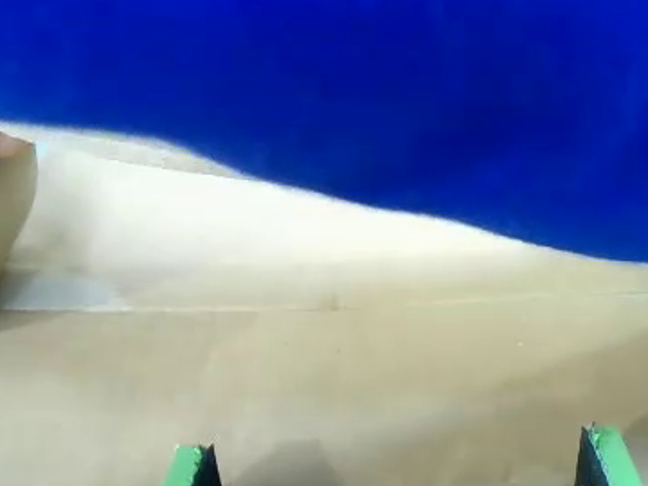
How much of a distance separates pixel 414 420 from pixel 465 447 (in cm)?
2.6

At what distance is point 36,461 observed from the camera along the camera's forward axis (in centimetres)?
27.9

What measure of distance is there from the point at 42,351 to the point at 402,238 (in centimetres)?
20.9

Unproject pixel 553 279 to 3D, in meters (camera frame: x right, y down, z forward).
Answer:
(0.120, 0.019, 0.329)

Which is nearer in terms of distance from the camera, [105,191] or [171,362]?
[171,362]

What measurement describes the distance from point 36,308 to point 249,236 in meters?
0.13

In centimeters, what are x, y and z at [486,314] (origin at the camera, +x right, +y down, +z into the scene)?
(8.1, 3.5, 31.6)

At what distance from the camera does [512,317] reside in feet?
1.03

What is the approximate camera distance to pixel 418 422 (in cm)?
27.7

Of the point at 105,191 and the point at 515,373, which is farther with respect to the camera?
the point at 105,191

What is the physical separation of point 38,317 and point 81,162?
0.15m

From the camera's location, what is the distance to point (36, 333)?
340 millimetres

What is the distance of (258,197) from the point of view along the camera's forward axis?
1.334 feet

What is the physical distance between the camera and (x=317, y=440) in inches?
10.85

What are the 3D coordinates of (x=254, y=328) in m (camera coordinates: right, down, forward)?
(-0.035, 0.043, 0.327)

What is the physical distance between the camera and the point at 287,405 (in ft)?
0.95

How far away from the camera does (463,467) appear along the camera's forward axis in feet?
0.84

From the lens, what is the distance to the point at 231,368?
0.31m

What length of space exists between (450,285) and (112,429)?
0.602 ft

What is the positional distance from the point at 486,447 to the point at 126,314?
0.657 feet
